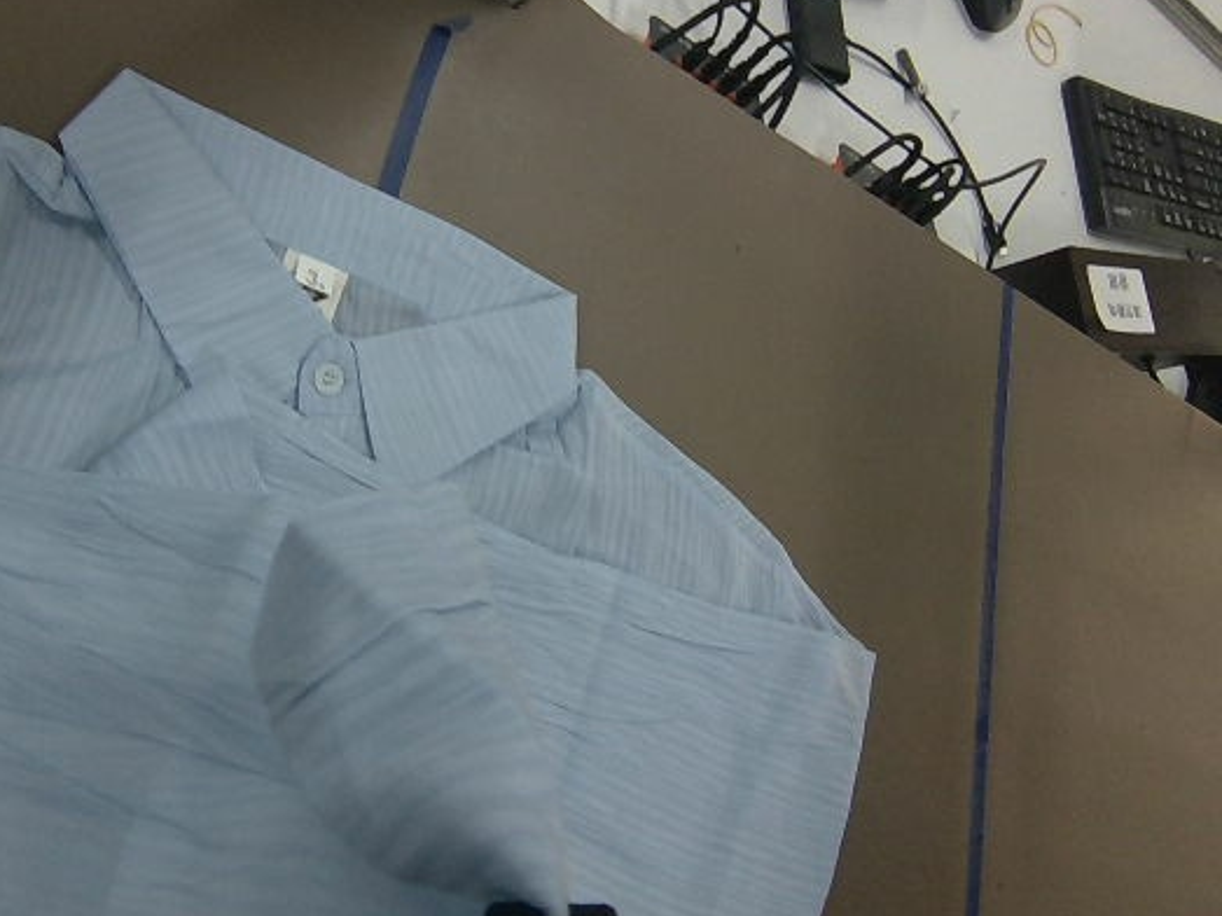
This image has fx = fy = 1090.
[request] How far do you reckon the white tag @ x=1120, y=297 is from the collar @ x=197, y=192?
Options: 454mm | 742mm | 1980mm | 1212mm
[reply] 742mm
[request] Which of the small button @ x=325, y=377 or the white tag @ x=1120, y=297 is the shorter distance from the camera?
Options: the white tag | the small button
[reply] the small button
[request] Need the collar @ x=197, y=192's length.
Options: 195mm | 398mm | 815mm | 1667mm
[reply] 195mm
